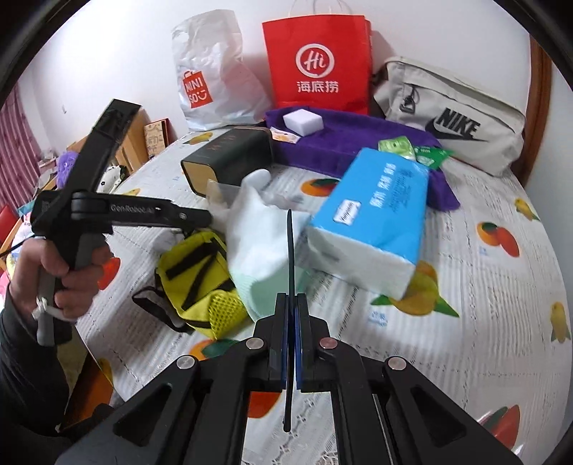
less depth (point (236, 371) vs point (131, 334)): point (236, 371)
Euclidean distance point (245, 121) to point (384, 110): 33 cm
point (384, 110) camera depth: 40 cm
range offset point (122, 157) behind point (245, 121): 38 cm
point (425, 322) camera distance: 15 cm
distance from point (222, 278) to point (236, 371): 13 cm
